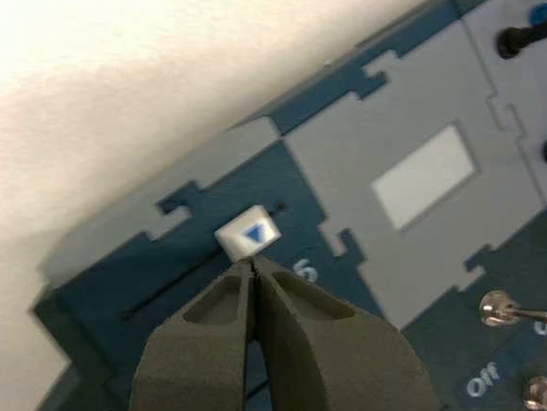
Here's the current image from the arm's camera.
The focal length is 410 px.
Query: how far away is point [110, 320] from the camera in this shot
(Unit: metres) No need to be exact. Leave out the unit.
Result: 0.14
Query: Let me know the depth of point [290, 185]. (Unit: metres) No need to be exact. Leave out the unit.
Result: 0.16
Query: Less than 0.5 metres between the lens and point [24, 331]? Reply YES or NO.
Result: YES
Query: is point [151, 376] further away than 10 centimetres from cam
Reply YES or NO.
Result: NO
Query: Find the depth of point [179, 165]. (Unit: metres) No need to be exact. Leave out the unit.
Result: 0.15
